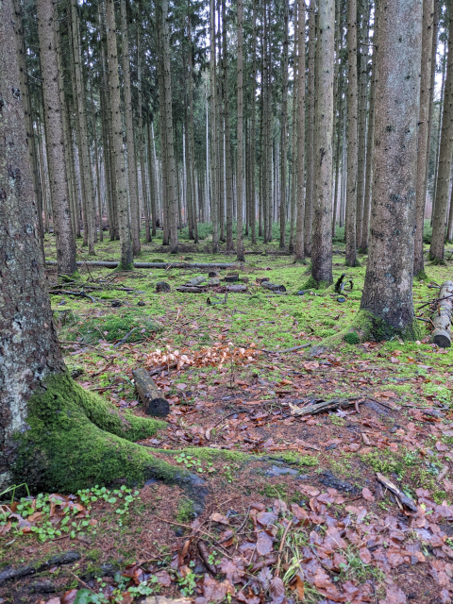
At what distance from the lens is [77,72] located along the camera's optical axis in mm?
14672

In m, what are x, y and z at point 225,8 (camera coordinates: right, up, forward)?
(-0.07, 14.42, 18.34)

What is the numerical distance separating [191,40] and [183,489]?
22550 millimetres

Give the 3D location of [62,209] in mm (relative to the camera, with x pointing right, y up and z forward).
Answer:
(-4743, 2665, 10836)

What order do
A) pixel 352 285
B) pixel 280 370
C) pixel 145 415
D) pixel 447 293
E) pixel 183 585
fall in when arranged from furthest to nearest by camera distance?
pixel 352 285 → pixel 447 293 → pixel 280 370 → pixel 145 415 → pixel 183 585

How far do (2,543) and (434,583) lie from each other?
2.49 m

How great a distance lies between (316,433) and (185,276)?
1009 cm

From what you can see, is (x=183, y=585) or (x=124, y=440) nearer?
(x=183, y=585)

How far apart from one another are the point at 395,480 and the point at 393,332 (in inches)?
120

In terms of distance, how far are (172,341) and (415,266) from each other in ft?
27.6

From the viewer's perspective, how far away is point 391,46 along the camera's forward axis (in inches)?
202

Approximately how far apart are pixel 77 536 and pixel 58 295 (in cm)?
805

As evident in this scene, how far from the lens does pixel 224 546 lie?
7.57ft

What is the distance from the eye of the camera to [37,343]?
8.38 feet

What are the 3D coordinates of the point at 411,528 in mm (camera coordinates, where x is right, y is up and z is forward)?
(1250, -1530, 2521)

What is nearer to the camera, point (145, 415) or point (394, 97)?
point (145, 415)

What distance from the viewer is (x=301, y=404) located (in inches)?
161

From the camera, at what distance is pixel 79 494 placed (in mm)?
2463

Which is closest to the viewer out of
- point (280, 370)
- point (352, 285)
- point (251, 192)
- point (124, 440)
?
point (124, 440)

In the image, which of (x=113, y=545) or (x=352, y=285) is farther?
(x=352, y=285)

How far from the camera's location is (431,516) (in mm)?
2619

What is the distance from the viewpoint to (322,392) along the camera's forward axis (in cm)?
436

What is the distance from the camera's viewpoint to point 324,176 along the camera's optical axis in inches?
375
